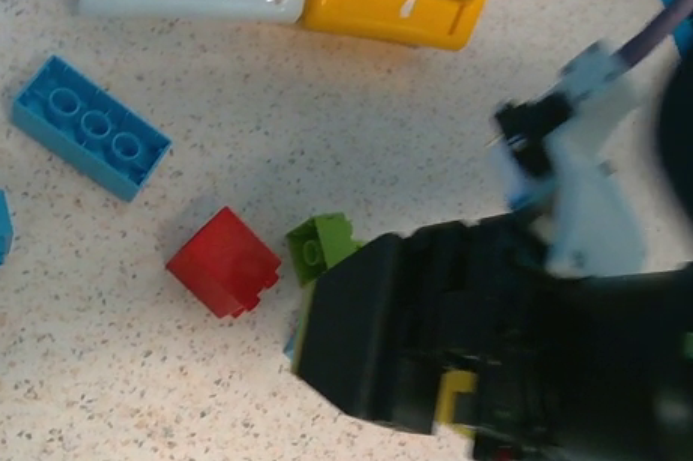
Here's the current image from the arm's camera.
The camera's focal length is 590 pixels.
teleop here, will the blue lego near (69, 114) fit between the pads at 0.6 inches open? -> No
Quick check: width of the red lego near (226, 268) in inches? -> 1.6
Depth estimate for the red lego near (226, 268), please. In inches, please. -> 10.6
